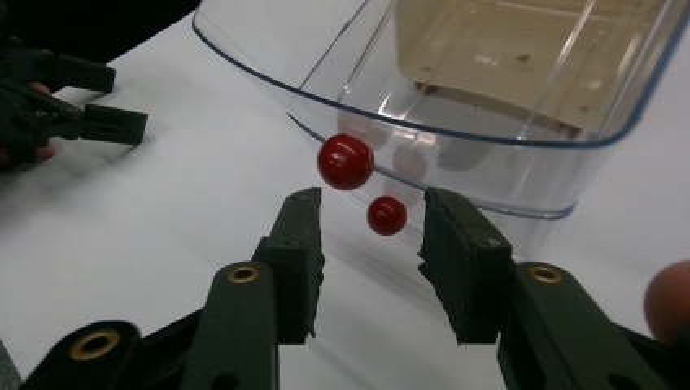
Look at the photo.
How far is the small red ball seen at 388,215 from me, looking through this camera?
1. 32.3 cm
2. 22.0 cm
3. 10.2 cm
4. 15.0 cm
4
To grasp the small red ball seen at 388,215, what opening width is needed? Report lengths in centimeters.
1.7 cm.
